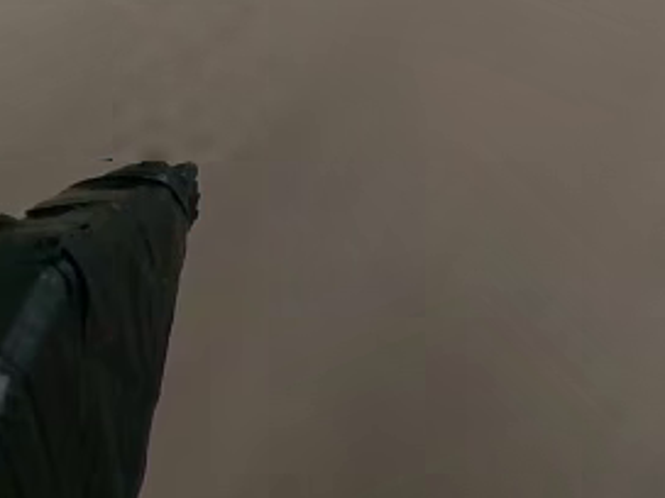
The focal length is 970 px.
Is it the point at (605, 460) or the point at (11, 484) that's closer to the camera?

point at (11, 484)

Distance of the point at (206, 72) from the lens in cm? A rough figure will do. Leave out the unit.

16

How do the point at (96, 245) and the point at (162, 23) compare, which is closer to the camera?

point at (96, 245)

